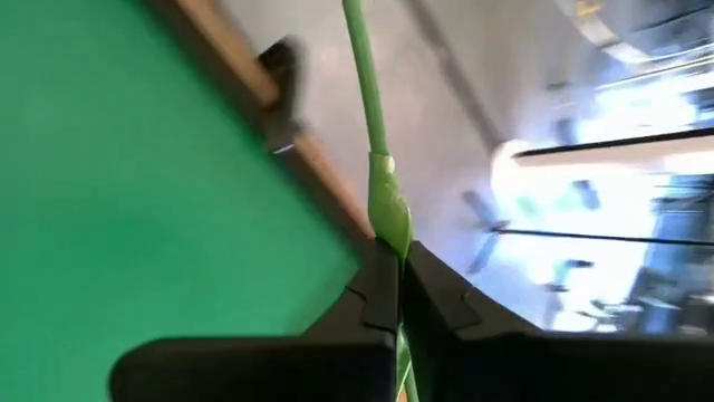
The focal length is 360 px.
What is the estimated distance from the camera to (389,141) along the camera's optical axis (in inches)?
60.72

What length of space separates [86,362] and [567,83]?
2.962 metres

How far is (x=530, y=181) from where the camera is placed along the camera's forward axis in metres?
2.101

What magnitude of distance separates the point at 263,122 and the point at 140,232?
106mm

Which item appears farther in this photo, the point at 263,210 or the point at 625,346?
the point at 263,210

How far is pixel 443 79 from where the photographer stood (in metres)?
1.757

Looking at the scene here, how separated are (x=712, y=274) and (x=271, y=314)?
1813 millimetres

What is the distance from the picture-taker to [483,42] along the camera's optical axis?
1950 mm

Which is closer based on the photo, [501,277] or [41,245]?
[41,245]

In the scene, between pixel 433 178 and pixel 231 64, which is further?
pixel 433 178

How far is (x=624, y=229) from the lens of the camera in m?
3.046

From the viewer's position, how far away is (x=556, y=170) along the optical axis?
185.9 centimetres

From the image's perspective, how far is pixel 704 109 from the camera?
10.748 ft

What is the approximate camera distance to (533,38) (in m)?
2.260

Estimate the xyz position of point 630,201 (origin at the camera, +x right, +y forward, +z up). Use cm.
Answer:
(234.0, 303.6, -2.3)

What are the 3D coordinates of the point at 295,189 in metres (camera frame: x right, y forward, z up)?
(-0.046, 0.280, 0.007)

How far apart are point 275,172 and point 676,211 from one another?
368.3cm

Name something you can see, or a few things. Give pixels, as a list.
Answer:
- green stem (375,133)
